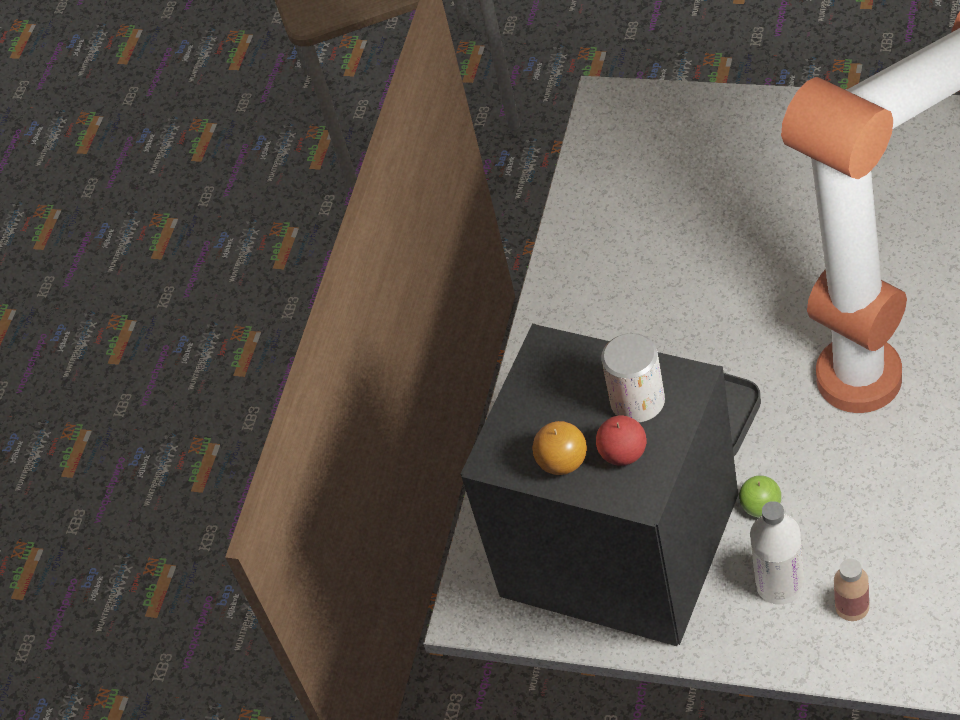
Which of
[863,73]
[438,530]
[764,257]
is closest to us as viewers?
[764,257]

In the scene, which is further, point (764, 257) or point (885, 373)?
point (764, 257)

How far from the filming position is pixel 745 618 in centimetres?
289.0

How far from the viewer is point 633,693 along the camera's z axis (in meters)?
3.60

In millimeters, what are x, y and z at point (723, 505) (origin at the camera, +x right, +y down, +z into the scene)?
(354, 211, 2942)

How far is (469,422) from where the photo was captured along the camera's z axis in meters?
3.94

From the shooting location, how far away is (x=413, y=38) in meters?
3.42

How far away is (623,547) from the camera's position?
8.878ft

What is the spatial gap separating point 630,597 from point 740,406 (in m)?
0.43

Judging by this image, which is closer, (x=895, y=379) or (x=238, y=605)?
(x=895, y=379)

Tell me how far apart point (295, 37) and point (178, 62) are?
0.77 m

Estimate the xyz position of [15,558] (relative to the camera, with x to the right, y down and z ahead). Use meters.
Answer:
(-0.918, 0.392, 4.004)

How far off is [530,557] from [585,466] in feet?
0.67

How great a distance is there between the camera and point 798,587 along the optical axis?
2.88 m

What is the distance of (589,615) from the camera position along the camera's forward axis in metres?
2.91

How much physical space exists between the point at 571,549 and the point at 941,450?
618 mm

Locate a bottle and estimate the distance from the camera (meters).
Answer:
(851, 591), 2.798 meters

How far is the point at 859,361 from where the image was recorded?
3.00 meters
